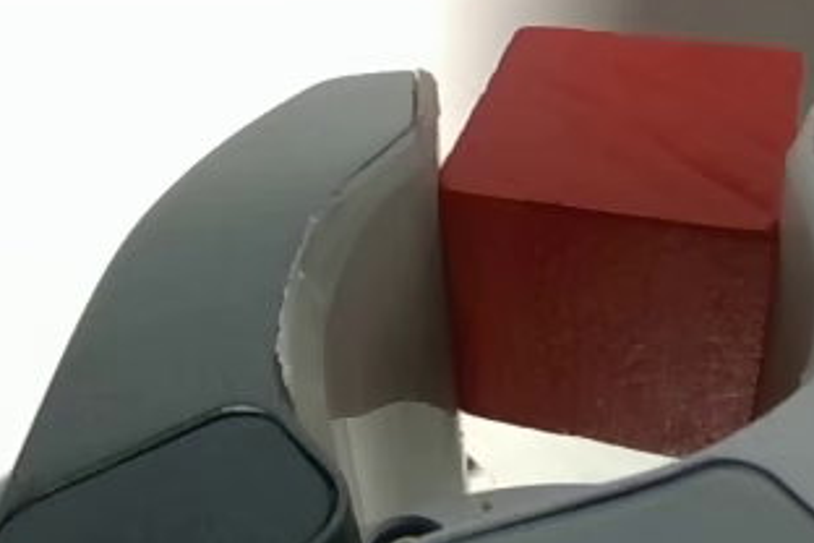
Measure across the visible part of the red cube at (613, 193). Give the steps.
Real size ≈ 5.1 cm
Opposite edges: (583, 434), (634, 38)
Size in the image = √((634 − 583)² + (434 − 38)²) = 399 px
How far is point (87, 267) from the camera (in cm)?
28.7
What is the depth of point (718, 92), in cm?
12.4
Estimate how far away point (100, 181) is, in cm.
27.0
